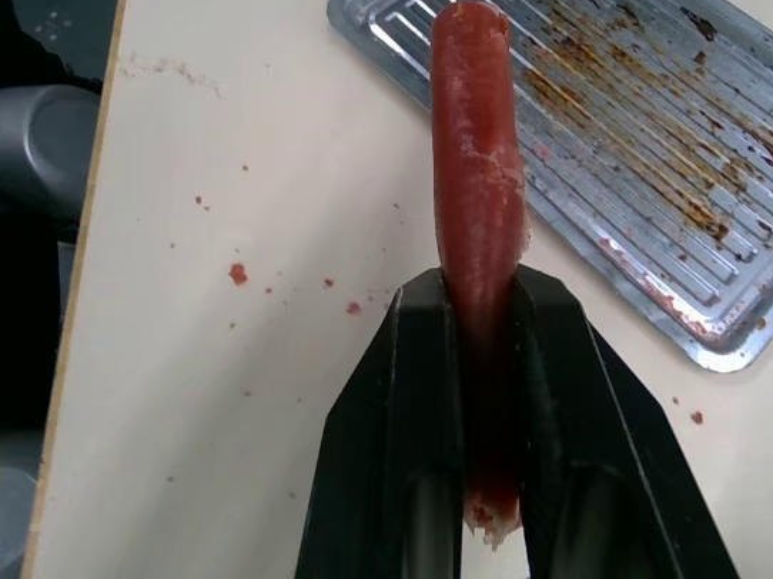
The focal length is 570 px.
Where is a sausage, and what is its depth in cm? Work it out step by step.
Pixel: (477, 150)
Edge pixels: (467, 0), (501, 541)
Apparent size = √((501 − 467)² + (541 − 0)²) = 542 px
True size ≈ 9.0 cm
Depth = focal length × true size ÷ apparent size = 570 × 9.0 ÷ 542 = 9.5 cm
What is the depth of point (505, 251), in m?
0.085
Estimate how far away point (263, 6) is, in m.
0.258
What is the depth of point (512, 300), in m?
0.083
